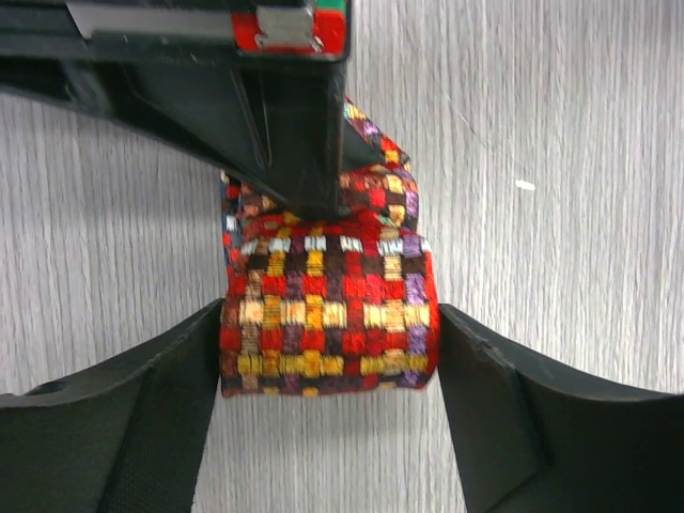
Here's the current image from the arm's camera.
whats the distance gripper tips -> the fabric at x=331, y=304 26 millimeters, roughly.
